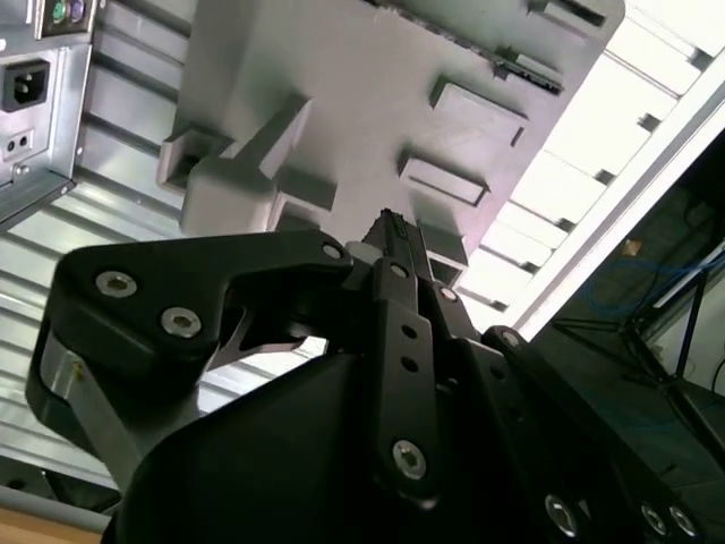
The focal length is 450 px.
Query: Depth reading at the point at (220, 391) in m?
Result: 0.416 metres
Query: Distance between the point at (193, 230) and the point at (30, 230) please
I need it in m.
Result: 0.254 metres
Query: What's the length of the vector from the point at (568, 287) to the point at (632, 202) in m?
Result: 0.075 metres
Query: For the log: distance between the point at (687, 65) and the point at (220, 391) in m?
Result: 0.426 metres
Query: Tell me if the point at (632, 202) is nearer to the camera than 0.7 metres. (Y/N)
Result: Y
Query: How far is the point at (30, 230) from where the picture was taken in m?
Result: 0.332 metres
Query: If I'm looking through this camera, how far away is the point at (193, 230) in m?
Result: 0.162 metres
